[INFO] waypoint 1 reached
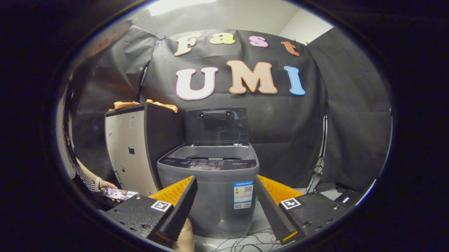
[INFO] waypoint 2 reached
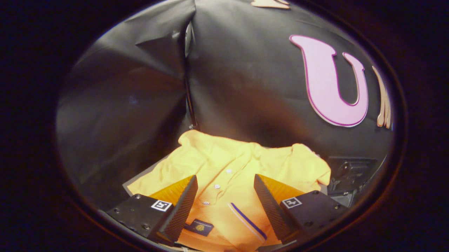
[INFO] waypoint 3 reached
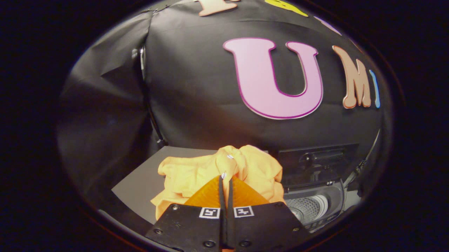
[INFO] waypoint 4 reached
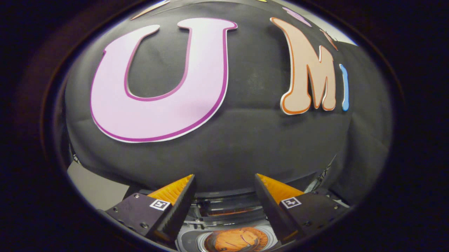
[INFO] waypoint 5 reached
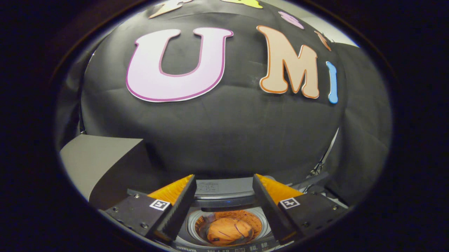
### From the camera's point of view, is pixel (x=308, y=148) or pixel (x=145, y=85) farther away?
That would be pixel (x=308, y=148).

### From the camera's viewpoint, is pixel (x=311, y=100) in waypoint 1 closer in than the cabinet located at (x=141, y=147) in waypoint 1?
No.

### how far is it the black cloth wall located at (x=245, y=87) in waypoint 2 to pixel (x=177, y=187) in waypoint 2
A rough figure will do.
14 inches

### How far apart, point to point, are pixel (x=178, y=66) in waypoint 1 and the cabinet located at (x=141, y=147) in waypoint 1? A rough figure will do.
It comes to 33 inches.

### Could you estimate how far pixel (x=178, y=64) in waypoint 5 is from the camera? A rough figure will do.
Roughly 9 inches from the viewpoint.

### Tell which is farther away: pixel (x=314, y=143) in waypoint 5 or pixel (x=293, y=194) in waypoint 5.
Pixel (x=314, y=143) in waypoint 5.

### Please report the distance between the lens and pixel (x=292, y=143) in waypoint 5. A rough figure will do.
I'd estimate 15 inches.

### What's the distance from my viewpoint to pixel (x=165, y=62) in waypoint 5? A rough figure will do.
8 inches from the camera.

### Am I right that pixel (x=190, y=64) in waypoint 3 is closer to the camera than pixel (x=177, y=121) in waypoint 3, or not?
Yes.

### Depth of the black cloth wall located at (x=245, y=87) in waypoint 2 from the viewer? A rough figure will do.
Its depth is about 14 inches.

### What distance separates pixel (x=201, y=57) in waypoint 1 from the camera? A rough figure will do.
It's 30 inches away.

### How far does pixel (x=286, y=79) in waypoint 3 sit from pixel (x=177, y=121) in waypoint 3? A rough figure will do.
Roughly 19 inches in a straight line.

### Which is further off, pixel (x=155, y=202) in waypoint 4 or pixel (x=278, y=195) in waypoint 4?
Pixel (x=278, y=195) in waypoint 4 is the more distant one.

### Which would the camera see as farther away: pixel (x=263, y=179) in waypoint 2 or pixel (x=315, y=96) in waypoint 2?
pixel (x=315, y=96) in waypoint 2

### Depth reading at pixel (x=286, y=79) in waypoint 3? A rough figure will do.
The depth is 13 inches.

